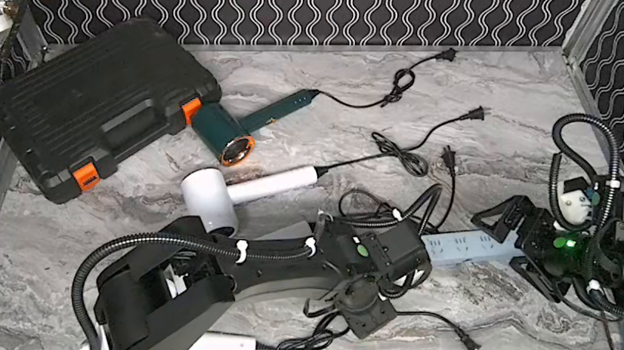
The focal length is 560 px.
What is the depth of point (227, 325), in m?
0.86
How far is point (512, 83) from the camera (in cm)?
117.5
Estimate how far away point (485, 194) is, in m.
1.01
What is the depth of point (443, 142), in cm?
107.4
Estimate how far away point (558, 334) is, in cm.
85.6
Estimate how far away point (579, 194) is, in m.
0.73
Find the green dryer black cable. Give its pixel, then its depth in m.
(404, 78), 1.174 m
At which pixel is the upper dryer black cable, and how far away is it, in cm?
(409, 157), 103.7 cm
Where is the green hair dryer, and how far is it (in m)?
(231, 137), 0.993 m
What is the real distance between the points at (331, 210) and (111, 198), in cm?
38.9
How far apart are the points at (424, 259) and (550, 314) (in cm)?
31.3
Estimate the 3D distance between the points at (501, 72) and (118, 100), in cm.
78.9
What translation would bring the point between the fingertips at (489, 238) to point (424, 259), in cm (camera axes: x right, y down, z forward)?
-11.5, 0.6, -8.4
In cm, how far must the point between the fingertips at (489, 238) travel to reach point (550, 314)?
19.7
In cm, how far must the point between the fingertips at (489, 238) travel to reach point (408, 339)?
20.3
